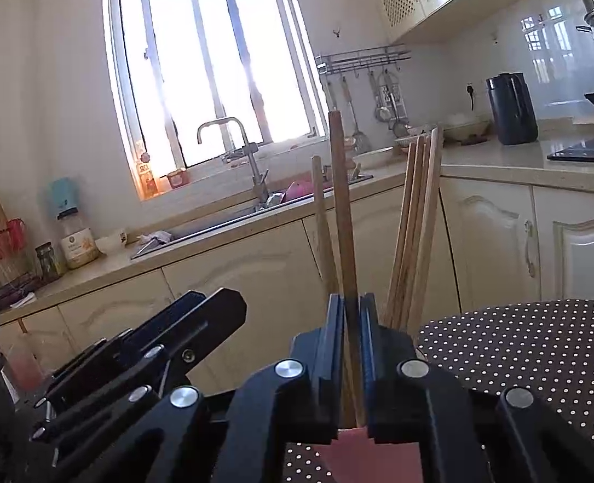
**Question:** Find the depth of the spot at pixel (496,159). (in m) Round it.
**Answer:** 0.73 m

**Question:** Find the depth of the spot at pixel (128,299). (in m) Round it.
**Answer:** 0.89 m

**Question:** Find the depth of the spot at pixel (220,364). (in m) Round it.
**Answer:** 0.96 m

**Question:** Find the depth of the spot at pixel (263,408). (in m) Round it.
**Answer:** 0.07 m

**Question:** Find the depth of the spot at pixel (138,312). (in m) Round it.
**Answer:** 0.90 m

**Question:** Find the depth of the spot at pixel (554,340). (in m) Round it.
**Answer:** 0.24 m

